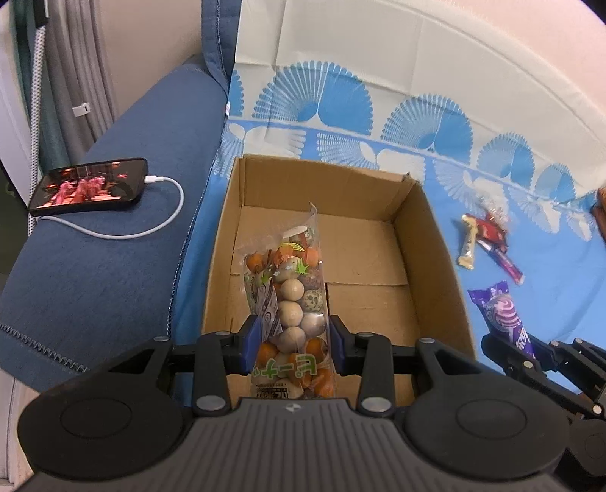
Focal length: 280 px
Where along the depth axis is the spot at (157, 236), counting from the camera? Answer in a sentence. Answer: The camera sees the spot at (157, 236) at a depth of 295 mm.
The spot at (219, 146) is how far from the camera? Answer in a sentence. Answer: The distance between the lens and the spot at (219, 146) is 540 mm.
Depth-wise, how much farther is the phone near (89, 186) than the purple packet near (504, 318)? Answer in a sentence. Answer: The range offset of the phone near (89, 186) beyond the purple packet near (504, 318) is 101 mm.
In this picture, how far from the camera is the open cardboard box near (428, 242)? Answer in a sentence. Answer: From the lens, the open cardboard box near (428, 242) is about 374 mm away.
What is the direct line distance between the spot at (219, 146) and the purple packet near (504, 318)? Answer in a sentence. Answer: The distance separating the spot at (219, 146) and the purple packet near (504, 318) is roughly 559 mm.
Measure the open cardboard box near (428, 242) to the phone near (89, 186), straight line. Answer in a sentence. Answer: Taking depth into account, the open cardboard box near (428, 242) and the phone near (89, 186) are 452 mm apart.
